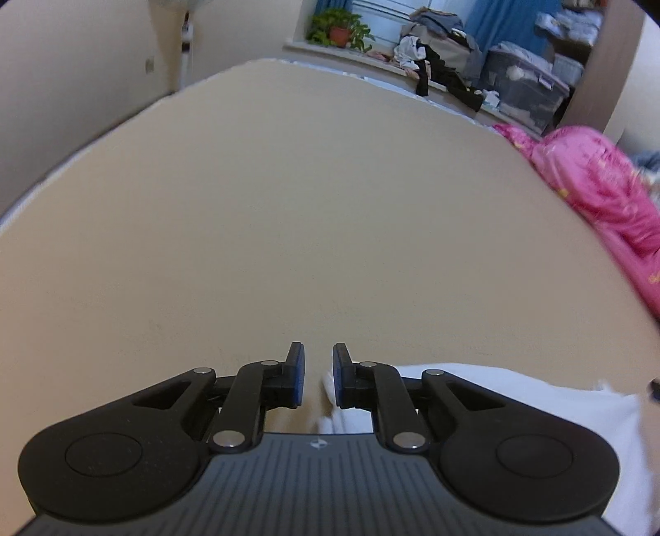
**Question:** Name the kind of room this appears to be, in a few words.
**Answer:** A bedroom

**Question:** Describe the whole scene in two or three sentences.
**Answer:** A black and grey two-jawed gripper is at the bottom of the view, over a broad tan surface that looks like a bed, with white cloth near its jaws. Bright pink patterned fabric lies on the right side. In the background, a windowsill holds a potted plant, a pile of clothes and a plastic bin, with blue curtains by the window.

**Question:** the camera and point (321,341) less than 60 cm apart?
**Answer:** Yes.

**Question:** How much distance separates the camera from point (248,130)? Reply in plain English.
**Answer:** Point (248,130) lies at roughly 50.7 cm from the camera.

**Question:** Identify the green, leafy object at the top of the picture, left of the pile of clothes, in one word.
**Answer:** Plant

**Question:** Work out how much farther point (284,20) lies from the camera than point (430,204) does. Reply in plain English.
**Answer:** The extra depth of point (284,20) over point (430,204) is 89.2 cm.

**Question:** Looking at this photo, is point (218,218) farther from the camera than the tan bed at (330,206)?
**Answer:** No.

